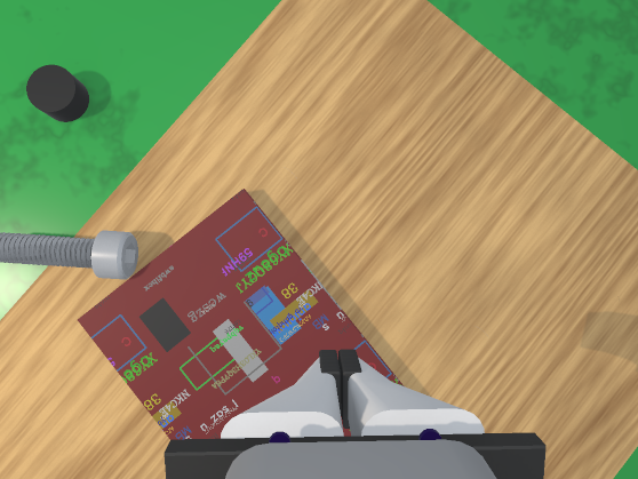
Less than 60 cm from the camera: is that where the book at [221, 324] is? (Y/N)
Y
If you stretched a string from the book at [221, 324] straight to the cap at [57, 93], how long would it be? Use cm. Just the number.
18.6
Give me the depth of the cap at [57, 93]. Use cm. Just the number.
27.9
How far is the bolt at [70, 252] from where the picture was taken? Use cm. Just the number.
26.5
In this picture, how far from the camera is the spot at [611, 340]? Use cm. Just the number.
30.0
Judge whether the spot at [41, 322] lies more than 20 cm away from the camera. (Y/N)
Y
